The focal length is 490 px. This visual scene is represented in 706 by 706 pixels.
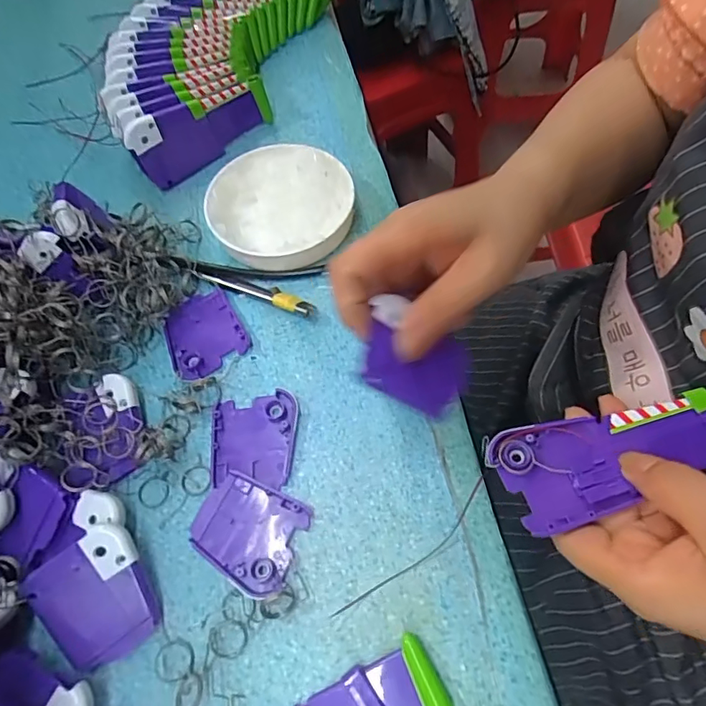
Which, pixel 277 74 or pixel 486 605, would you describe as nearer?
pixel 486 605

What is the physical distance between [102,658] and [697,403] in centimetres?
32.6

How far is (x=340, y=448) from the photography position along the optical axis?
0.30 m

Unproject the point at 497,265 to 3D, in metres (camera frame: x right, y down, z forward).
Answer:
(0.070, -0.042, 0.236)

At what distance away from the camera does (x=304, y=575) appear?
0.876 ft

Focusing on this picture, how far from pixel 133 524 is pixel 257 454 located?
3.21 inches

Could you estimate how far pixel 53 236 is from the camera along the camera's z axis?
0.31 meters

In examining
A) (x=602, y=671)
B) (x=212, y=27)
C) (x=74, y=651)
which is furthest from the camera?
(x=212, y=27)

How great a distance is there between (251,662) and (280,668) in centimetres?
1.5

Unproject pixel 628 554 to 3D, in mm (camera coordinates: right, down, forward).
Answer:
(119, 87, 211)

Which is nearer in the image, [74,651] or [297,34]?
[74,651]

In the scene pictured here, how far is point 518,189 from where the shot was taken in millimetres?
253

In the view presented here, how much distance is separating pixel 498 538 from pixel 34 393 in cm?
28.0

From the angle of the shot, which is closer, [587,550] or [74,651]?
[587,550]

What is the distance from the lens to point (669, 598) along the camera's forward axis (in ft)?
0.64

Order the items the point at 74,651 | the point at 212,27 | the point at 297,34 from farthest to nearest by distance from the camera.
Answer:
the point at 297,34 > the point at 212,27 > the point at 74,651

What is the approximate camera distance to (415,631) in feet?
0.83

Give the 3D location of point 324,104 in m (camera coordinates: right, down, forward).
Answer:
(-0.025, -0.220, 0.433)

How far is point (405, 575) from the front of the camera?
0.26 m

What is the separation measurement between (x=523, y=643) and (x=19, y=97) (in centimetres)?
60.1

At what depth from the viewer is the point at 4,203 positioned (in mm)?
403

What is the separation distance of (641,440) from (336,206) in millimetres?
240

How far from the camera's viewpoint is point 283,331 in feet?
1.09
